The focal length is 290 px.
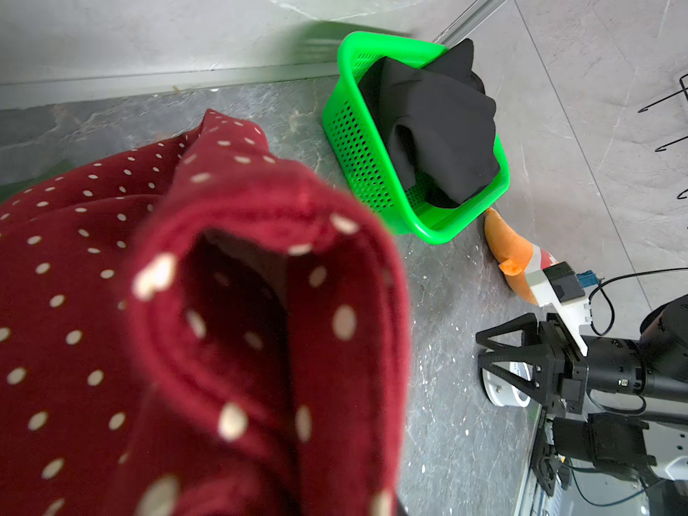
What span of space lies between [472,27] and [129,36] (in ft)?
2.17

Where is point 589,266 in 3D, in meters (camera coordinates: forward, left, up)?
(0.728, -0.585, -0.018)

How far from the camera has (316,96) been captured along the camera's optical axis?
40.4cm

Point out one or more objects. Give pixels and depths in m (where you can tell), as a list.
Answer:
- green basket (355,147): 0.359 m
- black skirt (438,121): 0.373 m
- red cloth (95,313)

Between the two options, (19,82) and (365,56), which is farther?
(365,56)

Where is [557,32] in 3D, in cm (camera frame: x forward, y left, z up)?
(56.5, -41.1, 40.9)

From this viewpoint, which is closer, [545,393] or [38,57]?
[38,57]

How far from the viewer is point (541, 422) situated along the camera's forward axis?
595mm

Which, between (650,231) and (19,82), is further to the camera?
(650,231)

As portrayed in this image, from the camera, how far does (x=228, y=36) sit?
0.28m

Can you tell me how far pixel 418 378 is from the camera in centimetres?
41.1

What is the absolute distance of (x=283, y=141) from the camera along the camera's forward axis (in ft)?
1.15

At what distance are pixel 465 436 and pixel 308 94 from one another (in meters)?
0.52

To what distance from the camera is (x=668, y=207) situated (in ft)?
1.96

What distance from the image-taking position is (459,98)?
427 mm

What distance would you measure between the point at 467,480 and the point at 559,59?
2.378 ft

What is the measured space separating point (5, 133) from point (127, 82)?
99 millimetres

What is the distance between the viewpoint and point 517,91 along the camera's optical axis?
0.64 m
